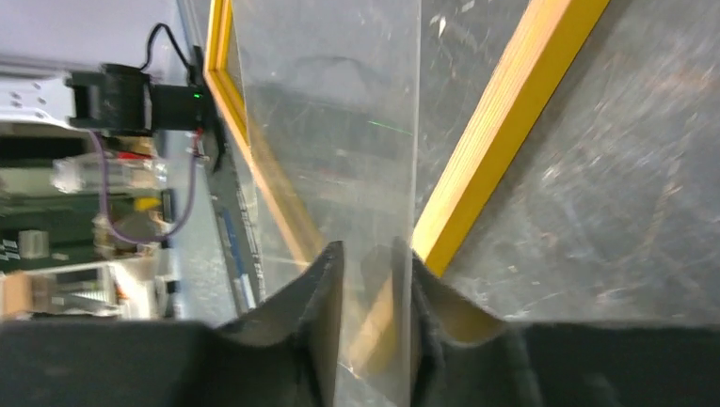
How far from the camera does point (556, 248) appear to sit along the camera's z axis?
0.16 meters

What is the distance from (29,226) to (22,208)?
18.75 inches

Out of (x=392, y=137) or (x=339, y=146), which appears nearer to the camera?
(x=392, y=137)

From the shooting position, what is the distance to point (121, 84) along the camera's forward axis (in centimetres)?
49.8

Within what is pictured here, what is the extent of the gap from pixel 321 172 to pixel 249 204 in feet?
0.60

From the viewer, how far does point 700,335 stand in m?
0.03

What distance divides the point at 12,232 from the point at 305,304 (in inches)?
269.17

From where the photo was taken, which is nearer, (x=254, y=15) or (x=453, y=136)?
(x=453, y=136)

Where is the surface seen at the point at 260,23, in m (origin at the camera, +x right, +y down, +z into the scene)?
(-0.098, -0.178, 0.403)

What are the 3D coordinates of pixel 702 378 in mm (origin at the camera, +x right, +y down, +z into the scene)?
(26, 14, 30)

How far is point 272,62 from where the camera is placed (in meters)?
0.38

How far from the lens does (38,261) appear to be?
5.39 m

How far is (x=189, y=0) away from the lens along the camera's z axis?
2.101ft

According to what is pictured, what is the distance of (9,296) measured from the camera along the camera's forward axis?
2958mm

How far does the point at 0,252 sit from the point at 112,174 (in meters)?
5.84

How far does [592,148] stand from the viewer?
14.3 centimetres

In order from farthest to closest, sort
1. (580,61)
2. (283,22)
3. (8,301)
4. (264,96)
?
(8,301), (264,96), (283,22), (580,61)

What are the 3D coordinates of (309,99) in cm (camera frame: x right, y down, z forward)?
(-4.0, -8.3, 32.3)

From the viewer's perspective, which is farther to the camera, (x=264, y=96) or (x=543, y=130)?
(x=264, y=96)

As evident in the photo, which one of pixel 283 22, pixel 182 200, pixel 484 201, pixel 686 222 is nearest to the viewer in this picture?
pixel 686 222

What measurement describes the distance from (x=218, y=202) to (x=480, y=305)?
1.464 ft

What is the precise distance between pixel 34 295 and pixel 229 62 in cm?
347.0

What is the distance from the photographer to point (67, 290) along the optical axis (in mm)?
3327
